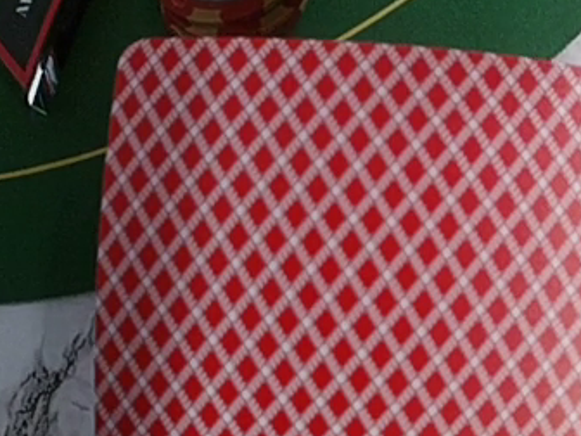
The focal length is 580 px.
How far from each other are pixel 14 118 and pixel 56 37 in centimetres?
2.7

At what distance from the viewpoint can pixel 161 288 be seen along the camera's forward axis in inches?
2.40

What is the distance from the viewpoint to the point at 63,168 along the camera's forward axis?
0.512 feet

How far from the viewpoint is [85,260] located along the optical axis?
0.499 feet

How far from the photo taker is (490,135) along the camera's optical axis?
5.8cm

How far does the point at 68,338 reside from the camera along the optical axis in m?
0.15

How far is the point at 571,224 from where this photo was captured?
2.20 inches

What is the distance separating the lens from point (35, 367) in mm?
153

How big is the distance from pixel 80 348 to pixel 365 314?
4.61 inches

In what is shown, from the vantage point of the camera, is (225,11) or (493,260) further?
(225,11)

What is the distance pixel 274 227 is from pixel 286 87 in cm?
1.5

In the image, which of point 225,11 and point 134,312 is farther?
point 225,11

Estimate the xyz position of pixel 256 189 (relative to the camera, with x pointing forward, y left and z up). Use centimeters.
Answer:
(6.0, 0.3, 0.3)

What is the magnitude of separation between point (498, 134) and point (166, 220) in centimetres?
3.6

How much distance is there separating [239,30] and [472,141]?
0.318ft

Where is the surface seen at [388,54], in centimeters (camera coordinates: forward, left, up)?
(6.0, -1.0, 1.7)

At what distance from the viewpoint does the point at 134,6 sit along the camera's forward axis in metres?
0.16

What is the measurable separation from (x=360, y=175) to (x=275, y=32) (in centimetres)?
9.5

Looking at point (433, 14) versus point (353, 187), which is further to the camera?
point (433, 14)

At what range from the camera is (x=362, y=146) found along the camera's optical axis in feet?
0.20

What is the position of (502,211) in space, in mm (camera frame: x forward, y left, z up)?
(57, -22, 1)
